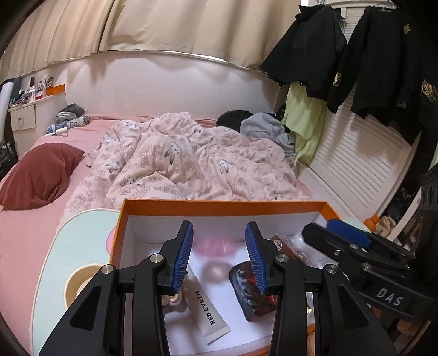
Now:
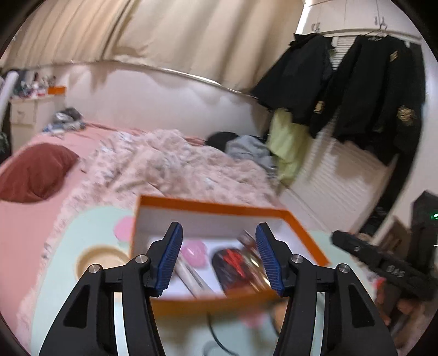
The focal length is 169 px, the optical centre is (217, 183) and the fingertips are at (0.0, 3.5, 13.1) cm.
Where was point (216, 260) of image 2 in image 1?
[235, 277]
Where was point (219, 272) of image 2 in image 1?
[239, 294]
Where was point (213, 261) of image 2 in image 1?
[231, 278]
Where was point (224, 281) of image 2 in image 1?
[245, 305]
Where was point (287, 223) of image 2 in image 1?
[322, 216]
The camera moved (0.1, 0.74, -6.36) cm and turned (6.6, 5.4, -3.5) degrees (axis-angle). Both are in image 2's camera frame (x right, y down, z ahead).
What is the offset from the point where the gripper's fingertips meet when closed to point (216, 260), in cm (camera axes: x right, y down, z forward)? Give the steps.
In image 1: (235, 277)
Lens distortion: too large to triangulate
Depth ≈ 19.3 cm
Right of the camera ≈ -0.1 cm
Down from the camera ≈ 9.4 cm
From the fingertips = (right, down, depth) − fingertips = (-0.1, 9.4, 19.3) − (0.0, 3.5, 13.1) = (-0.1, 5.9, 6.2) cm
Between the fingers? no
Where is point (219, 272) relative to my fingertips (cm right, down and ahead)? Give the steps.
In image 1: (239, 294)
Lens distortion: too large to triangulate
Depth ≈ 18.1 cm
Right of the camera ≈ 0.3 cm
Down from the camera ≈ 10.6 cm
From the fingertips = (right, down, depth) − fingertips = (0.3, 10.6, 18.1) − (0.0, 3.5, 13.1) = (0.3, 7.1, 5.0) cm
Between the fingers? no
